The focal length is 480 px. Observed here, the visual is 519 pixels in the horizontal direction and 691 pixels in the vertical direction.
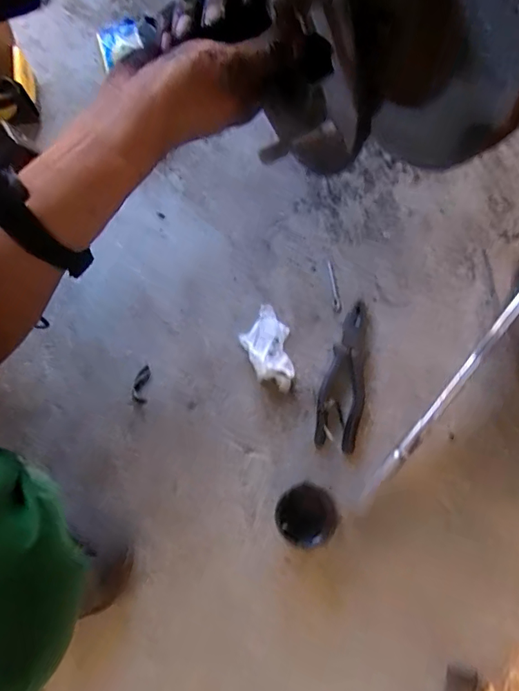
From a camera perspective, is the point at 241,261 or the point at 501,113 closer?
the point at 501,113

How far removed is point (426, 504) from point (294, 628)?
8.48 inches

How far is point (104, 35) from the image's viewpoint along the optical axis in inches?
28.02

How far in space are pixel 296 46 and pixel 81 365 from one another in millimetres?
454

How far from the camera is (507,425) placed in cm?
60.8

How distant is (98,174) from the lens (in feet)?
1.02

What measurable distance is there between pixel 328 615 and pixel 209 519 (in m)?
0.18

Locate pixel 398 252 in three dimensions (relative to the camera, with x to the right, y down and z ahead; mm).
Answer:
(193, -129, 661)

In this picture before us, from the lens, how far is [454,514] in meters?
0.59

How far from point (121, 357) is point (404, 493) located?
1.292 feet

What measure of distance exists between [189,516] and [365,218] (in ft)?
1.51

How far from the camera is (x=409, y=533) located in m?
0.58

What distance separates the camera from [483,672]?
20.85 inches

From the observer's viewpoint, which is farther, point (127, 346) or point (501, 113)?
point (127, 346)

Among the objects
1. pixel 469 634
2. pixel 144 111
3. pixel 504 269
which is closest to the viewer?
pixel 144 111

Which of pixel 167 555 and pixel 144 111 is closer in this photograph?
pixel 144 111

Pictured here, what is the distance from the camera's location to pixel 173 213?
2.175ft

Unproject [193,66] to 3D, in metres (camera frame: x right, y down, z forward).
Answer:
(-0.040, -0.168, 0.289)

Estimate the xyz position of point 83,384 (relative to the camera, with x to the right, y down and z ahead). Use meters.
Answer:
(-0.222, 0.050, 0.608)

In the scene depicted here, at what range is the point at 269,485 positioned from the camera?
58.4 centimetres

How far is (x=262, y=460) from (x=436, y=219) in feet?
1.35

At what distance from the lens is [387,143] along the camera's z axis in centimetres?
40.7

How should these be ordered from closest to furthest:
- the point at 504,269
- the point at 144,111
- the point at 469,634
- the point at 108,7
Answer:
the point at 144,111, the point at 469,634, the point at 504,269, the point at 108,7
